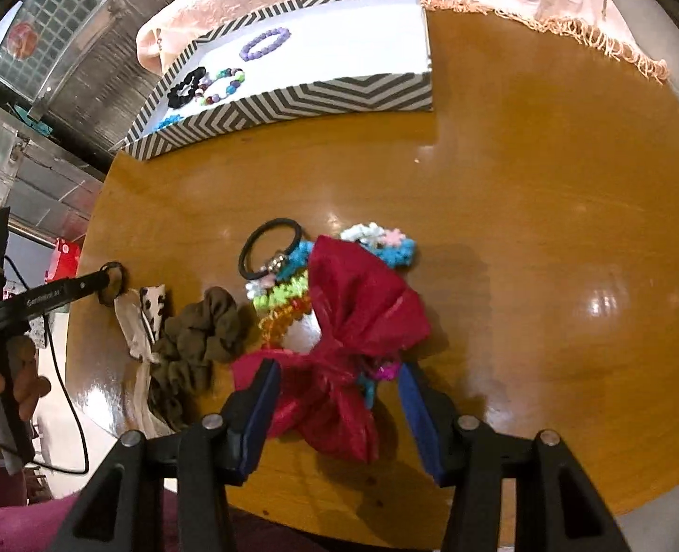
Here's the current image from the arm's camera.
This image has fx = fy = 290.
Prompt: From the camera, how far is the spot at pixel (379, 281) (m)?
Response: 0.123 m

Prompt: The spot at pixel (343, 440) is how far from the camera (m)?
Response: 0.113 m

Prompt: Work out how far the spot at pixel (538, 249) is from the camera's viewpoint. Use m.
Response: 0.129 m

Prompt: Quick sanity check: the spot at pixel (517, 278) more than 0.3 m out from the camera? True or false?
Response: false

Prompt: Where along the depth axis is the spot at pixel (269, 470), counting from the camera (m)?
Response: 0.136 m

Prompt: Identify the one closer to the camera: the spot at pixel (105, 223) or the spot at pixel (273, 126).
Response: the spot at pixel (273, 126)

